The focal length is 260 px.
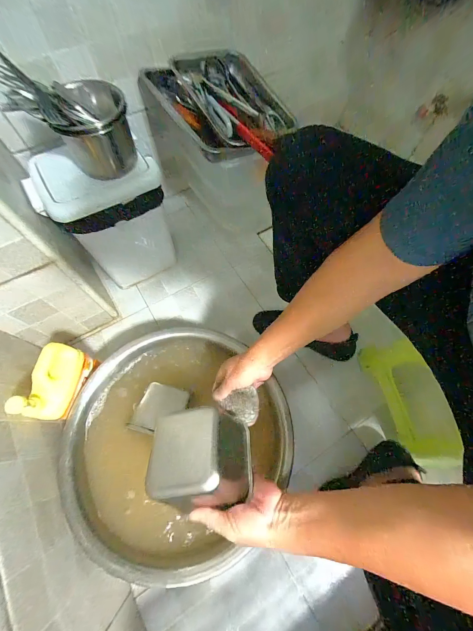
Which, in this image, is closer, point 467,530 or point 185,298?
point 467,530

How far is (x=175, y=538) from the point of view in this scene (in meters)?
0.481

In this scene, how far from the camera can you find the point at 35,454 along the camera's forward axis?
48.9cm

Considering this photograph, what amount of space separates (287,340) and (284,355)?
0.118 feet

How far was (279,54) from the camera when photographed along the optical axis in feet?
1.480

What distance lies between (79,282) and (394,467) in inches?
31.72

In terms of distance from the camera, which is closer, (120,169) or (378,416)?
(120,169)

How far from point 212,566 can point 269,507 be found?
218mm

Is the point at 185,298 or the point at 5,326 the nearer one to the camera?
the point at 5,326

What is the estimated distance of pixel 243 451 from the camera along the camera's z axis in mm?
428

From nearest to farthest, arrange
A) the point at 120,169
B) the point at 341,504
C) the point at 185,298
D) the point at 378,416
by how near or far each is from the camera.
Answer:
the point at 341,504 → the point at 120,169 → the point at 378,416 → the point at 185,298

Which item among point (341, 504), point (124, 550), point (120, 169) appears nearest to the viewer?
point (341, 504)

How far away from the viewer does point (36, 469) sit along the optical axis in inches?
18.84

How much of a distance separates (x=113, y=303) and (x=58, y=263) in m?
0.293

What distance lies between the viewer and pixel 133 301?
0.800m

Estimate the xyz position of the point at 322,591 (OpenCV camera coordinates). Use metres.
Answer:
(0.177, 0.568, 0.532)

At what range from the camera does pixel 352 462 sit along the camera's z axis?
0.603m

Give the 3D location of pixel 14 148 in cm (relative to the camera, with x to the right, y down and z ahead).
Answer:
(-54.4, -41.1, 63.6)

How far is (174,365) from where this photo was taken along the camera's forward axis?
62.1cm

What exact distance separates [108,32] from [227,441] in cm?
78.4

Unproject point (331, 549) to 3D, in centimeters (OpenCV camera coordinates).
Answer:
(11.3, 27.6, 30.5)

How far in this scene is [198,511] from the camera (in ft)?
1.211

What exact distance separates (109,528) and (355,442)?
1.792ft
